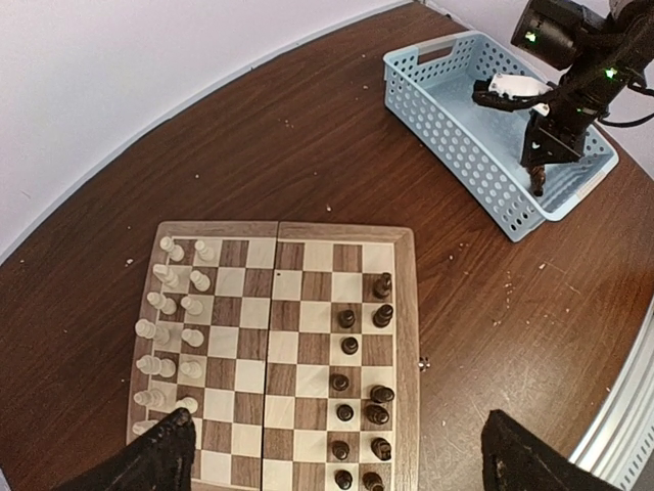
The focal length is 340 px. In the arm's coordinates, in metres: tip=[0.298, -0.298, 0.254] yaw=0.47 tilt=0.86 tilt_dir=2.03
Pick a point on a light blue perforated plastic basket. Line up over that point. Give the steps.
Light blue perforated plastic basket: at (475, 140)
Spot straight below the gripper: (338, 414)
Offset right in the picture: about 0.149 m
Offset up in the picture: about 0.267 m
Picture right, in the arm's axes = (cos(yaw), sin(yaw)) = (cos(0.47), sin(0.47)) = (0.892, 0.453)
Picture up, in the arm's axes = (-sin(yaw), cos(yaw)) = (-0.453, 0.892)
Move = offset right * picture right + offset up * picture up = 0.149 * (0.892, 0.453) + 0.267 * (-0.453, 0.892) = (0.012, 0.306) m
Goal = tip + move = (0.298, -0.298) + (0.012, 0.306) = (0.310, 0.008) m
Distance to move = sqrt(0.012^2 + 0.306^2) = 0.306 m
Lined up before moving (within 0.02 m)? 0.306 >= 0.02, so no
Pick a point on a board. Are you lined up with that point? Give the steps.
Board: at (284, 278)
Spot straight below the gripper: (338, 414)
Offset right in the picture: about -0.053 m
Offset up in the picture: about 0.129 m
Picture right, in the arm's axes = (cos(yaw), sin(yaw)) = (cos(0.47), sin(0.47)) = (0.892, 0.453)
Picture up, in the arm's axes = (-sin(yaw), cos(yaw)) = (-0.453, 0.892)
Move = offset right * picture right + offset up * picture up = -0.053 * (0.892, 0.453) + 0.129 * (-0.453, 0.892) = (-0.106, 0.091) m
Goal = tip + move = (0.298, -0.298) + (-0.106, 0.091) = (0.192, -0.207) m
Distance to move = sqrt((-0.106)^2 + 0.091^2) = 0.140 m
Lined up (within 0.02 m)? 0.140 >= 0.02, so no
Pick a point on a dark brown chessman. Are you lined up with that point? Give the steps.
Dark brown chessman: at (382, 316)
Spot straight below the gripper: (338, 414)
Offset right in the picture: about 0.038 m
Offset up in the picture: about 0.084 m
Picture right, in the arm's axes = (cos(yaw), sin(yaw)) = (cos(0.47), sin(0.47)) = (0.892, 0.453)
Picture up, in the arm's axes = (-sin(yaw), cos(yaw)) = (-0.453, 0.892)
Move = offset right * picture right + offset up * picture up = 0.038 * (0.892, 0.453) + 0.084 * (-0.453, 0.892) = (-0.004, 0.092) m
Goal = tip + move = (0.298, -0.298) + (-0.004, 0.092) = (0.294, -0.206) m
Distance to move = sqrt((-0.004)^2 + 0.092^2) = 0.092 m
Lined up (within 0.02 m)? 0.092 >= 0.02, so no
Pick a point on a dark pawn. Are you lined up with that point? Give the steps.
Dark pawn: at (343, 478)
Spot straight below the gripper: (338, 414)
Offset right in the picture: about 0.005 m
Offset up in the picture: about -0.058 m
Picture right, in the arm's axes = (cos(yaw), sin(yaw)) = (cos(0.47), sin(0.47)) = (0.892, 0.453)
Picture up, in the arm's axes = (-sin(yaw), cos(yaw)) = (-0.453, 0.892)
Move = offset right * picture right + offset up * picture up = 0.005 * (0.892, 0.453) + (-0.058) * (-0.453, 0.892) = (0.031, -0.049) m
Goal = tip + move = (0.298, -0.298) + (0.031, -0.049) = (0.329, -0.347) m
Distance to move = sqrt(0.031^2 + (-0.049)^2) = 0.058 m
Lined up (within 0.02 m)? 0.058 >= 0.02, so no
